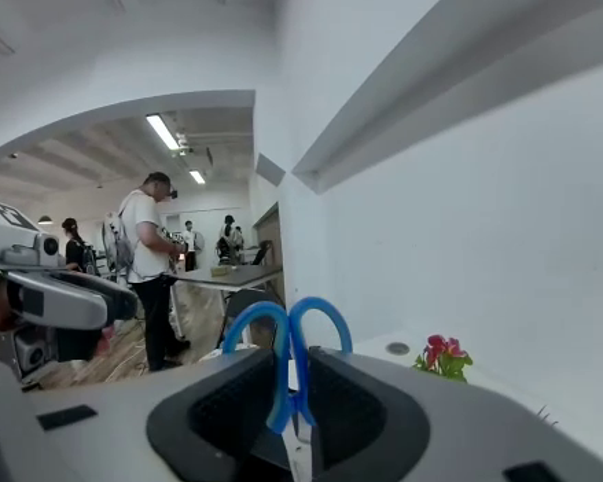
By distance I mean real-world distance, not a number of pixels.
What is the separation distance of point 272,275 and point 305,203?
950 mm

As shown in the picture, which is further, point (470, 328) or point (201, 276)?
point (201, 276)

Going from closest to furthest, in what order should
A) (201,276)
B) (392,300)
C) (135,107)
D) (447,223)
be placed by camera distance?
(447,223) < (392,300) < (135,107) < (201,276)

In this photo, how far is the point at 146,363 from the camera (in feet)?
5.039

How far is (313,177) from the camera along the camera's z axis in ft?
4.215

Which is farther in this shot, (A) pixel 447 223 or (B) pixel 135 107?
(B) pixel 135 107

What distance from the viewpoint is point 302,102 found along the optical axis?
890 millimetres

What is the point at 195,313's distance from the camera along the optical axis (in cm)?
286.0

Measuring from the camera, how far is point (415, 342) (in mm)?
550

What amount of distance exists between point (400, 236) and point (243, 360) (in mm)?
649

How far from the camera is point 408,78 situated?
42.6 centimetres

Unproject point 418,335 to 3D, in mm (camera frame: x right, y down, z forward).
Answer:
(369, 293, 575)

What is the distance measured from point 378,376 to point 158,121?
11.456 ft

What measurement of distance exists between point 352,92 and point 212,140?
11.320ft

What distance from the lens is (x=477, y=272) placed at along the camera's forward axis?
0.387 meters

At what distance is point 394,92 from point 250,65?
4.329 feet

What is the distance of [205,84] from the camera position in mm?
1182

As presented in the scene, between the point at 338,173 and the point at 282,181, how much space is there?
52.9 centimetres

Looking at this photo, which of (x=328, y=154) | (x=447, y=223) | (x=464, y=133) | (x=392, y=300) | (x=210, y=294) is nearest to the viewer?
(x=464, y=133)

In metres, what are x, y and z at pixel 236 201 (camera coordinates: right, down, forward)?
(-1.644, -1.030, 5.131)

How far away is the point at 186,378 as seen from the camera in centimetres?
6.1

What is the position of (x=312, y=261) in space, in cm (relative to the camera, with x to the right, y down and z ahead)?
(6.9, 12.9, 129.6)

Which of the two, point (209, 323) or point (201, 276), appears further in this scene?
point (209, 323)
